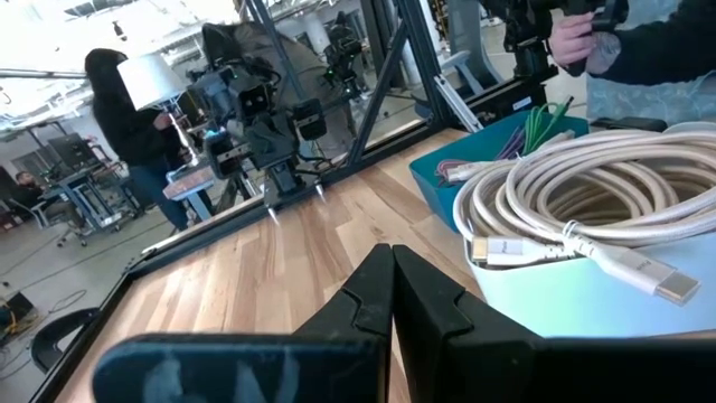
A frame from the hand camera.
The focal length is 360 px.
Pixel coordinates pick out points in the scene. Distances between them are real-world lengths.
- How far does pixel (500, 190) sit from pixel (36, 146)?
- 5515 millimetres
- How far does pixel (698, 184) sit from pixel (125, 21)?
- 4829 millimetres
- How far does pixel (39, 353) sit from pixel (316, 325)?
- 733 millimetres
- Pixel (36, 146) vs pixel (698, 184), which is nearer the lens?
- Pixel (698, 184)
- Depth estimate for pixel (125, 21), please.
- 3769 millimetres
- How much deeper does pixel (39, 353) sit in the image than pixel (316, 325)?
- 500 millimetres
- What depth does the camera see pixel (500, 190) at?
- 291 millimetres
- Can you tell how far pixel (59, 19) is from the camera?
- 3883 millimetres
